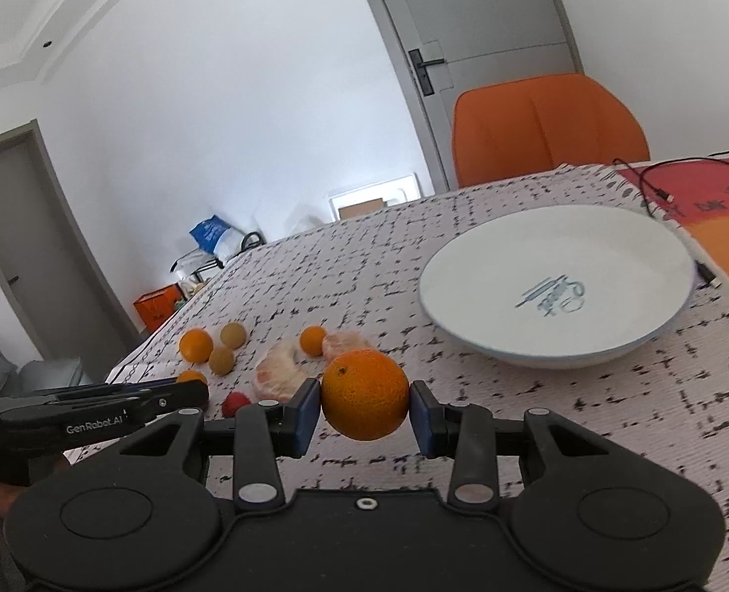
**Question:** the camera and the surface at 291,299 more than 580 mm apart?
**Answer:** No.

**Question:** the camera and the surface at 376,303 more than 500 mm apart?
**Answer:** No.

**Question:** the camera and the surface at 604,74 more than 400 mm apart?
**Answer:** Yes.

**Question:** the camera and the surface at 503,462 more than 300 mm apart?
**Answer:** No.

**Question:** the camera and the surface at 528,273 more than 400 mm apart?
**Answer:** No.

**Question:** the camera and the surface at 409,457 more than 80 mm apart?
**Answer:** Yes.

